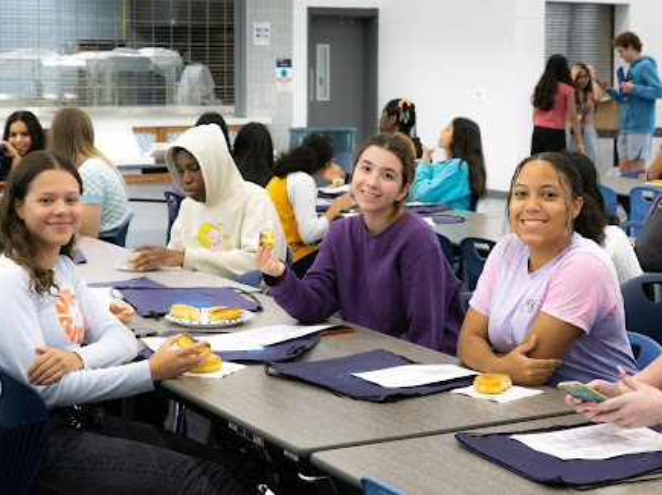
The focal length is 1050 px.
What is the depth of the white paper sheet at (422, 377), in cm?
252.4
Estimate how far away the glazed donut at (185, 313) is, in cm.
317.2
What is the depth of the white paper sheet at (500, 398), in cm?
241.0
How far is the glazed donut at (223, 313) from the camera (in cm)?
315.4
